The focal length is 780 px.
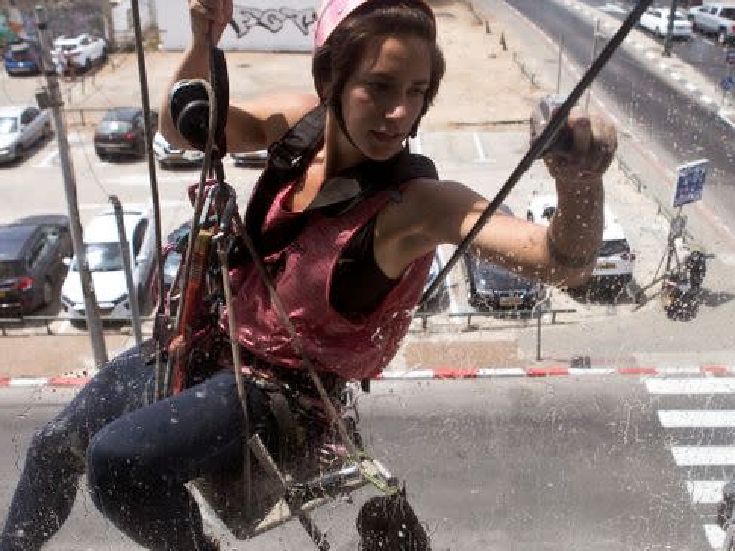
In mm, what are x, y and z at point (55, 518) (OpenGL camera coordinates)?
(-560, -438, -1416)

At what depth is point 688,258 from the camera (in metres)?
3.53

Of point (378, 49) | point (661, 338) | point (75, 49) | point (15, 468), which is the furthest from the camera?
point (75, 49)

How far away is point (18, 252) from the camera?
610cm

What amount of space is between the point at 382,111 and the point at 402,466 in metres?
3.00

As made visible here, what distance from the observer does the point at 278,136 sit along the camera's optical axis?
1315 millimetres

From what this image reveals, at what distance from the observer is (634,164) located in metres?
2.11

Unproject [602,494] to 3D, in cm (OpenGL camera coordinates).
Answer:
(85, -80, -279)

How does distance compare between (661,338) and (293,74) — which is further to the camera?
(661,338)

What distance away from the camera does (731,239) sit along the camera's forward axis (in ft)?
9.95

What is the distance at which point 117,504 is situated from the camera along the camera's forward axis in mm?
1221

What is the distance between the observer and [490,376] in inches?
177

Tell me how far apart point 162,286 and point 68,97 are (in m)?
7.41

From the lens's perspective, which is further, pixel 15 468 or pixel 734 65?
pixel 734 65

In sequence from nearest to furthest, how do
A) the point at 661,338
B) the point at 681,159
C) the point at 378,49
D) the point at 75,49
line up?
the point at 378,49, the point at 681,159, the point at 661,338, the point at 75,49

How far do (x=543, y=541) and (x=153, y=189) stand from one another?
2.15 metres

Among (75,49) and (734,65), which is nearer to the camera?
(734,65)

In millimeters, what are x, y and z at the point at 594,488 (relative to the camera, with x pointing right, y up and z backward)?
(891, -834, -3005)

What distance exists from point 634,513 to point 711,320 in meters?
1.54

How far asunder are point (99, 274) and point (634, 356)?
3.86 meters

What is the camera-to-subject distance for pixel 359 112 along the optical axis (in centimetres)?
100

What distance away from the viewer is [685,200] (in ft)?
8.48

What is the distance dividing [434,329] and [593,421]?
137cm
